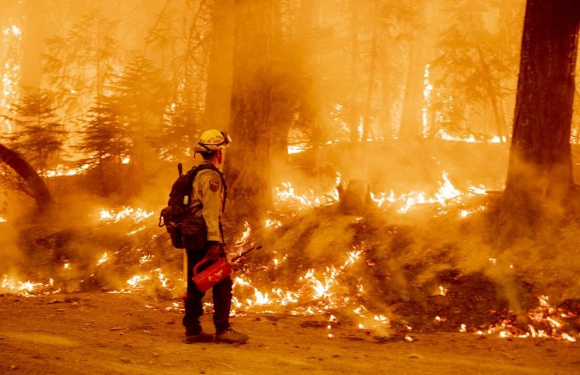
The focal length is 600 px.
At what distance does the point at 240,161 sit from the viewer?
11.9 m

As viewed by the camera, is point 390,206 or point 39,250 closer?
point 390,206

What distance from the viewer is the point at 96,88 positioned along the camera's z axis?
65.7 ft

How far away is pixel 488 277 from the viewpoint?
8.20 meters

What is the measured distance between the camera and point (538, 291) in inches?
301

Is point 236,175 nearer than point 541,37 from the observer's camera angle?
No

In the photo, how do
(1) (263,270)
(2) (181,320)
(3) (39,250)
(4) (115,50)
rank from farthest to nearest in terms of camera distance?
(4) (115,50) > (3) (39,250) > (1) (263,270) > (2) (181,320)

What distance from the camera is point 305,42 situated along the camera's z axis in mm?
14805

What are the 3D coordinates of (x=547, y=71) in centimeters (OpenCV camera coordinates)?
(361, -162, 840)

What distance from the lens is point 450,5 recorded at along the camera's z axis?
16.9m

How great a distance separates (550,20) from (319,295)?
5187mm

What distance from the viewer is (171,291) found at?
10.3m

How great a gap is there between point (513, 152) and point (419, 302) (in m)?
2.57

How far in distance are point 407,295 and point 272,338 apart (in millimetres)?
2332

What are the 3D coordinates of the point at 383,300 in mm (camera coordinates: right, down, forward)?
(1346, 1625, 8617)

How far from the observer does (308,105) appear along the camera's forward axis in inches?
578

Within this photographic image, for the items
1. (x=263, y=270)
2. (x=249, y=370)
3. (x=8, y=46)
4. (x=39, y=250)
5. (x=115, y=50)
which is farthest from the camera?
(x=8, y=46)

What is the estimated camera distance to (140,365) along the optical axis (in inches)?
224

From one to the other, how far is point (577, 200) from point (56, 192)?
51.1 feet

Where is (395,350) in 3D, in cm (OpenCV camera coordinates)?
(116, 181, 663)

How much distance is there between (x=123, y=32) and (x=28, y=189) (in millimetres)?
13515

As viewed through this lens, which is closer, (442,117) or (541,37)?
(541,37)

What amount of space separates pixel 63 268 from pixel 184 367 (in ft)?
26.9
